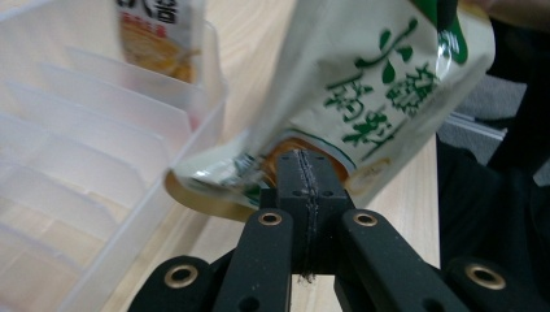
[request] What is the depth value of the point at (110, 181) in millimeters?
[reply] 192 mm.
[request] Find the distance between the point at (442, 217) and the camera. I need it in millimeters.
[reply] 305 mm.
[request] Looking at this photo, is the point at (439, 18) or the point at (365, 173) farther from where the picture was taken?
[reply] The point at (365, 173).
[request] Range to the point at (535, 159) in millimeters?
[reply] 390 mm.
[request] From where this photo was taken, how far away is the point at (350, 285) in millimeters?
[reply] 73 mm.
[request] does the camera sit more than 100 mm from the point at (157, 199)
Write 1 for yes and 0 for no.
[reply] 1
